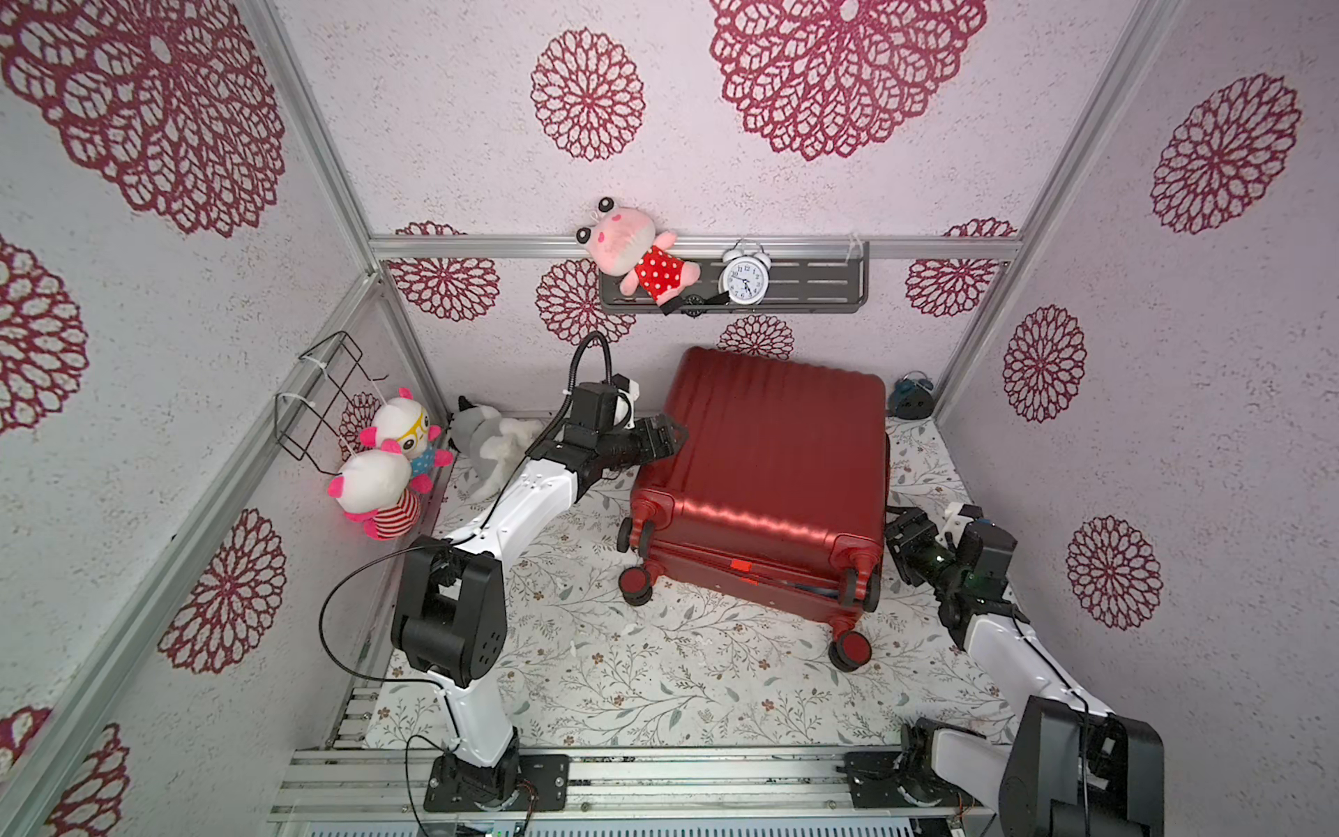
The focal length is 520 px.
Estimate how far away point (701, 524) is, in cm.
79.6
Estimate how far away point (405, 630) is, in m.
0.501
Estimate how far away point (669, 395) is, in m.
0.954
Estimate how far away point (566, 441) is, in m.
0.719
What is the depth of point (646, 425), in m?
0.788
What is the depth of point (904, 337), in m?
1.131
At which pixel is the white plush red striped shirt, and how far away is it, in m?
(370, 486), 0.867 m
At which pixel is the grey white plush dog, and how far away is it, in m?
(479, 432), 1.076 m
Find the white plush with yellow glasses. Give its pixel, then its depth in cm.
(400, 425), 95.2 cm
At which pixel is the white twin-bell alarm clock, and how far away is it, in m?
(746, 268), 0.921 m
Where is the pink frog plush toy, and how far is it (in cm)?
(630, 247), 84.9 cm
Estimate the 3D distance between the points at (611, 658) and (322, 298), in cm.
76.0
